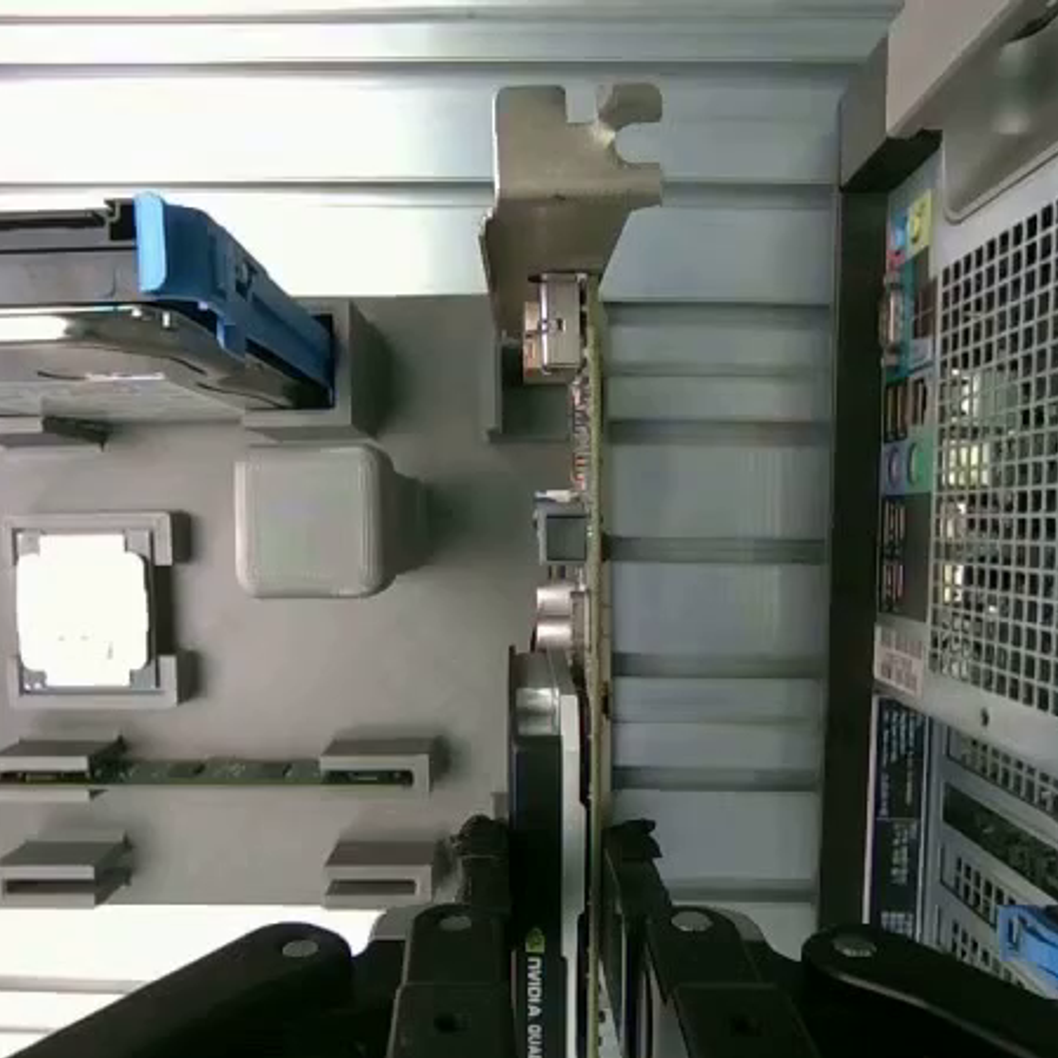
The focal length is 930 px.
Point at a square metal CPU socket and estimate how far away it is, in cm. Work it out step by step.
Pixel: (88, 571)
Edges: (92, 515), (98, 710)
Apparent size = √((98 - 92)² + (710 - 515)²) = 195 px
Real size ≈ 6.6 cm
Distance from the camera = focal length · real size / apparent size = 930 · 6.6 / 195 = 31.5 cm
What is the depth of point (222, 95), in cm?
31.4
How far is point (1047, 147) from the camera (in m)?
0.214
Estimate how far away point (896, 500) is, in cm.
28.5
